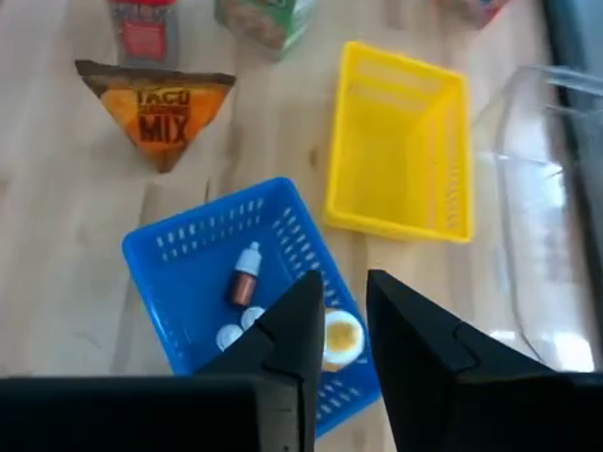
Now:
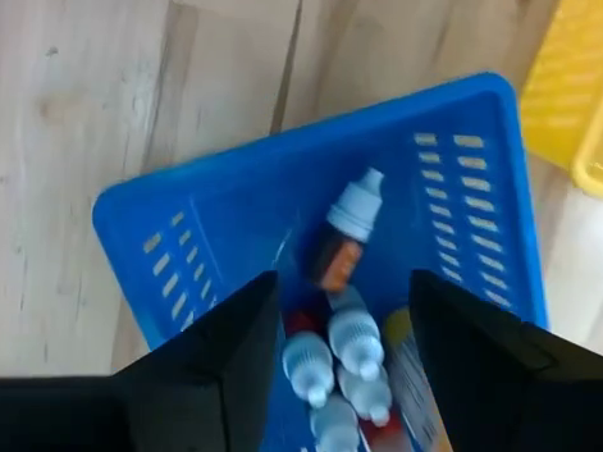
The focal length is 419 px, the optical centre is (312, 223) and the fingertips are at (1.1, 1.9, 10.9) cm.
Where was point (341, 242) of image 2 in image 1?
[246, 278]
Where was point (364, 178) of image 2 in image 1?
[250, 246]
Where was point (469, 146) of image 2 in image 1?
[288, 214]
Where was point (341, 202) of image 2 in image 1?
[241, 259]
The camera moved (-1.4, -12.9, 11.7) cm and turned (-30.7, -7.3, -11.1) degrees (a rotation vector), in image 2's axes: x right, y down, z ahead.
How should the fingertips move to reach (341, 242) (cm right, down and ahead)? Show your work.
In image 1: (246, 278)
Lens distortion: small
Corrected for the turn = (246, 278) rotated by (30.7, 7.3, 11.1) degrees = (311, 35)
Disparity in y = 35 - 242 = -207 px
Pixels from centre = 35 - 223 = -188 px
Depth = (focal length × move down - pixels from centre × move ahead) / disparity = (419 × (-12.9) - (-188) × 11.7) / (-207) = (-5405.1 - (-2199.6)) / (-207) = -3205.5 / (-207) = 15.5 cm
Right of the camera = (x - centre x) × depth / focal length = (341 - 312) × 15.5 / 419 = 1.1 cm
Down from the camera = (y - centre y) × depth / focal length = (242 - 223) × 15.5 / 419 = 0.7 cm
From the fingertips = (right, down, depth) - fingertips = (1.1, 0.7, 15.5) - (1.1, 1.9, 10.9) = (0.0, -1.2, 4.6) cm
Is that point where the fingertips would close? no
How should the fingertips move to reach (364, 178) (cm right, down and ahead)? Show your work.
In image 1: (250, 246)
Lens distortion: small
Corrected for the turn = (250, 246) rotated by (30.7, 7.3, 11.1) degrees = (321, -2)
Disparity in y = -2 - 178 = -180 px
Pixels from centre = -2 - 223 = -225 px
Depth = (focal length × move down - pixels from centre × move ahead) / disparity = (419 × (-12.9) - (-225) × 11.7) / (-180) = (-5405.1 - (-2632.5)) / (-180) = -2772.6 / (-180) = 15.4 cm
Right of the camera = (x - centre x) × depth / focal length = (364 - 312) × 15.4 / 419 = 1.9 cm
Down from the camera = (y - centre y) × depth / focal length = (178 - 223) × 15.4 / 419 = -1.7 cm
From the fingertips = (right, down, depth) - fingertips = (1.9, -1.7, 15.4) - (1.1, 1.9, 10.9) = (0.8, -3.6, 4.5) cm
Is that point where the fingertips would close? no
